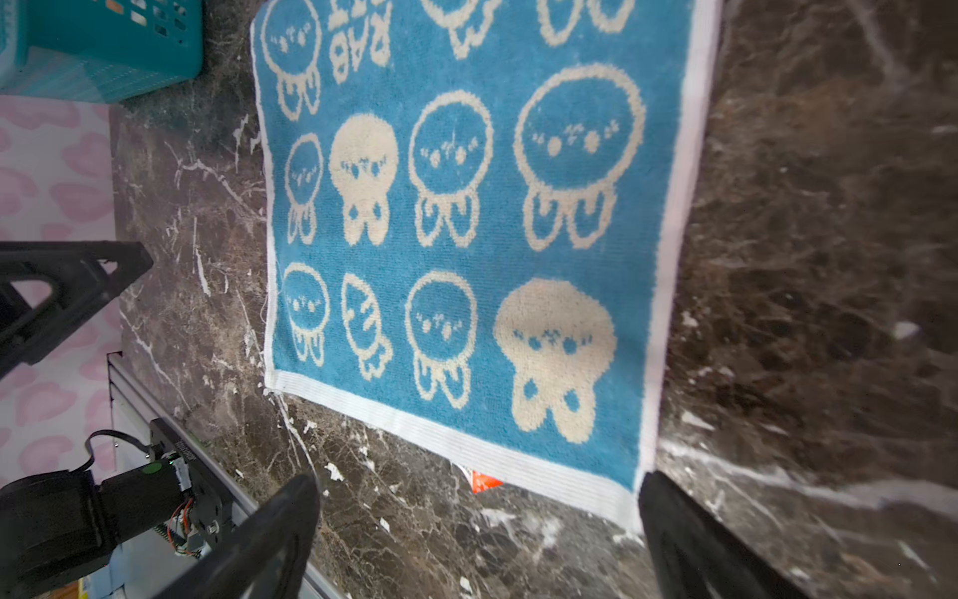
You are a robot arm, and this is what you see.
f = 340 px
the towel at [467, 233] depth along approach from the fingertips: 9.6 cm.
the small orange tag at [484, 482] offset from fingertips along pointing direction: 5.5 cm.
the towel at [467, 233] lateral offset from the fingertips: Left by 0.3 cm.
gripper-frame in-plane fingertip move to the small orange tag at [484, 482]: Right by 0.5 cm, down by 7.1 cm.
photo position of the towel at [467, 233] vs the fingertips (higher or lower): Higher.
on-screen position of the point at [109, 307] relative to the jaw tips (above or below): Above.
